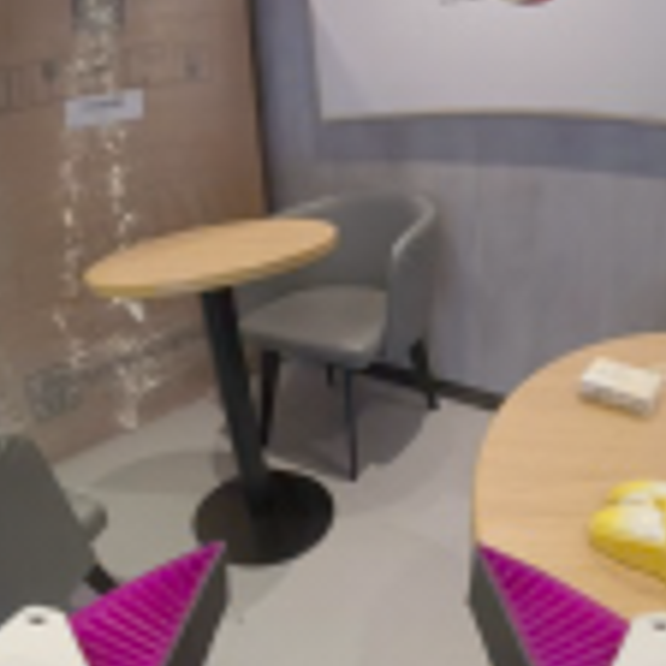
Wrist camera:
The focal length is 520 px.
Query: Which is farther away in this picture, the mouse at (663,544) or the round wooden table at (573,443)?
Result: round wooden table
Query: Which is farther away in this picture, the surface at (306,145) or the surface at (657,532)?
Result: surface at (306,145)
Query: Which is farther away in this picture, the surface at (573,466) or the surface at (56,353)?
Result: surface at (56,353)
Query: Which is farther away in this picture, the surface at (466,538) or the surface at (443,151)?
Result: surface at (443,151)
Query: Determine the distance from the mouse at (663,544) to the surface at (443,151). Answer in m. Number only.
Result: 1.54
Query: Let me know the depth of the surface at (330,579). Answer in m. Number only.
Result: 1.22
